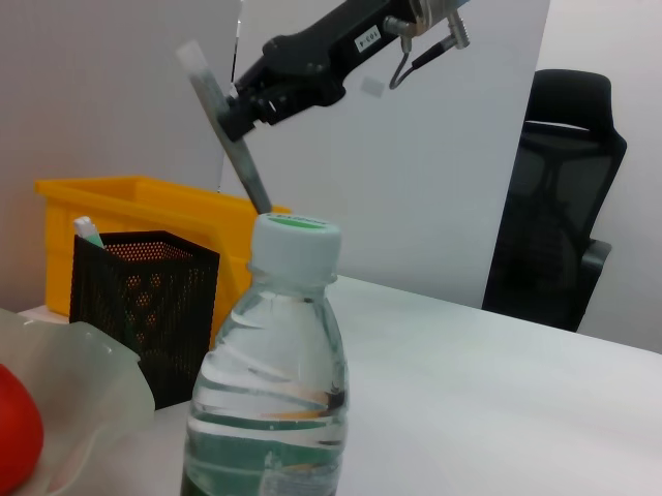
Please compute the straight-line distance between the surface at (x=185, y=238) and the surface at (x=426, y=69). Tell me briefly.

The straight-line distance between the surface at (x=185, y=238) and the surface at (x=426, y=69) is 459 millimeters.

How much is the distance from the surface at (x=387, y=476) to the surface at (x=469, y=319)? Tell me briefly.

The distance separating the surface at (x=387, y=476) and the surface at (x=469, y=319) is roughly 387 millimeters.

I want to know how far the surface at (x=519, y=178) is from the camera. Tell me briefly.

The estimated depth of the surface at (x=519, y=178) from the camera is 2173 millimeters.

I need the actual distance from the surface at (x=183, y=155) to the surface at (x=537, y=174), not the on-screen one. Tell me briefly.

The estimated distance from the surface at (x=537, y=174) to the surface at (x=183, y=155) is 1632 millimeters.

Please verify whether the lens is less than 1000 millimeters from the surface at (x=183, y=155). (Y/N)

Y

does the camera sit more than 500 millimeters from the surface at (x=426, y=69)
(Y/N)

Y

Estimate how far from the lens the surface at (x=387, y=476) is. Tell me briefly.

Relative to the camera, the surface at (x=387, y=476) sits at a depth of 397 millimeters.

